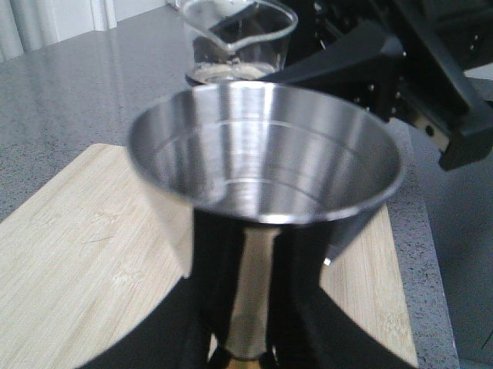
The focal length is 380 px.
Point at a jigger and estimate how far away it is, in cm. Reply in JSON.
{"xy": [273, 172], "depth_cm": 10.5}
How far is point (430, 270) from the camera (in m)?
0.281
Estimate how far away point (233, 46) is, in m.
0.167
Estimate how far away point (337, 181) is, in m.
0.095
